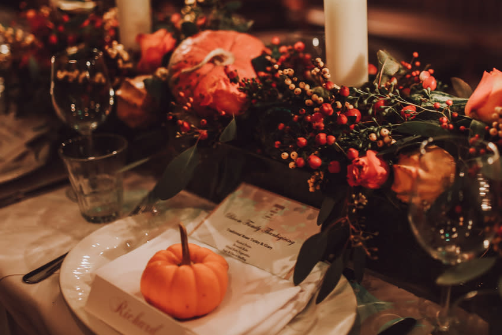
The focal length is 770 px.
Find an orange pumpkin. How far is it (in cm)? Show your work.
Position in the image: (184, 280)
Endpoints: (140, 284), (227, 275)
Span in pixels = √((227 - 140)² + (284 - 275)²) = 87 px
Physical span ≈ 8.2 cm
Depth = focal length × physical span / span in pixels = 770 × 8.2 / 87 = 72.6 cm
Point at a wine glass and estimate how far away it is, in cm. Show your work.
Position in the image: (81, 88)
Endpoints: (75, 47), (89, 139)
Span in pixels = √((89 - 75)² + (139 - 47)²) = 93 px
Physical span ≈ 11.5 cm
Depth = focal length × physical span / span in pixels = 770 × 11.5 / 93 = 95.2 cm
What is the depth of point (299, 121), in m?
0.820
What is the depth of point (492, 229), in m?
0.672
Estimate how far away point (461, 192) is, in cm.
67.5
